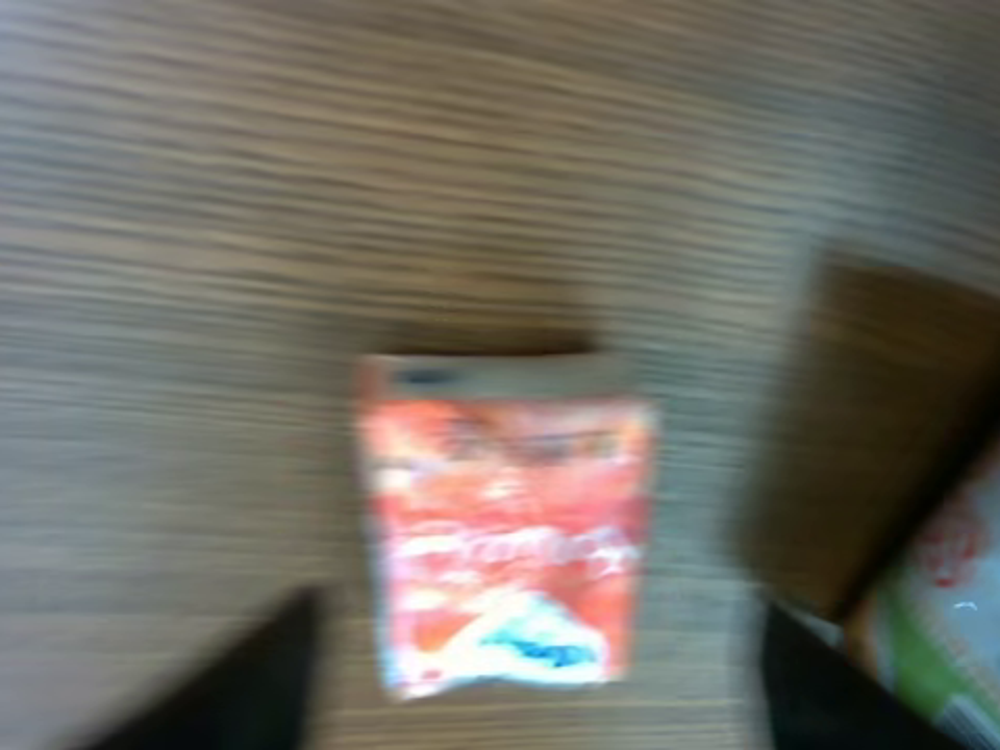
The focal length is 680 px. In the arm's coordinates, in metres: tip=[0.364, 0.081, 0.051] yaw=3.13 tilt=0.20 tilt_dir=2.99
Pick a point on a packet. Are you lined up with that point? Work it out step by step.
Packet: at (509, 438)
Spot straight below the gripper: (496, 463)
Error right in the picture ≈ 0.002 m
Error up in the picture ≈ 0.005 m
Picture right, in the arm's axes = (cos(yaw), sin(yaw)) = (cos(3.13), sin(3.13)) = (-1.000, 0.012)
Picture up, in the arm's axes = (-sin(yaw), cos(yaw)) = (-0.012, -1.000)
Move = error right * picture right + error up * picture up = 0.002 * (-1.000, 0.012) + 0.005 * (-0.012, -1.000) = (-0.002, -0.005) m
New position = tip + move = (0.364, 0.081) + (-0.002, -0.005) = (0.362, 0.076) m
Length of the move = sqrt((-0.002)^2 + (-0.005)^2) = 0.005 m
Lined up (within 0.02 m)? 0.005 < 0.02, so yes
